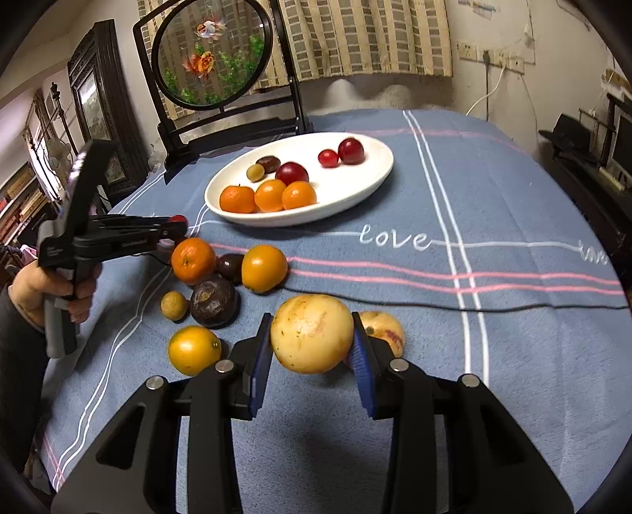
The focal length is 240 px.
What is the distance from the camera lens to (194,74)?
36.9cm

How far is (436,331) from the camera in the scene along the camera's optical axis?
5.69 inches

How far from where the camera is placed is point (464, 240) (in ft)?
0.632

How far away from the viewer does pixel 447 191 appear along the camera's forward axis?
9.61 inches

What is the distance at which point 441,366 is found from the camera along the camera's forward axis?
0.127 metres

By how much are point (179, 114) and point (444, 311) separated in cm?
146.3

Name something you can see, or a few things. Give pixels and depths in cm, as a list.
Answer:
- pale yellow fruit (312,340): 9.0 cm

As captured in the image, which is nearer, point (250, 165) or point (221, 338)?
point (221, 338)

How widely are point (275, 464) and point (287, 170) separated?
28.3cm

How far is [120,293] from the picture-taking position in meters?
0.237

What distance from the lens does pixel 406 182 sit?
27.3 centimetres

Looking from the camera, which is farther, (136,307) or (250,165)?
(250,165)

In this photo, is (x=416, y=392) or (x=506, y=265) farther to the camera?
(x=506, y=265)

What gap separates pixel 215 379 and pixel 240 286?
149 millimetres

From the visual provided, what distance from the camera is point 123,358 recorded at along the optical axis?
16.9 cm

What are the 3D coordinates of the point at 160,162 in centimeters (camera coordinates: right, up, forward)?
(-102.4, 64.2, 131.2)

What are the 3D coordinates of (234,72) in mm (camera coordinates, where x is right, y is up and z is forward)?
(-162, 380, 371)

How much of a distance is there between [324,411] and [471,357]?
0.100 metres
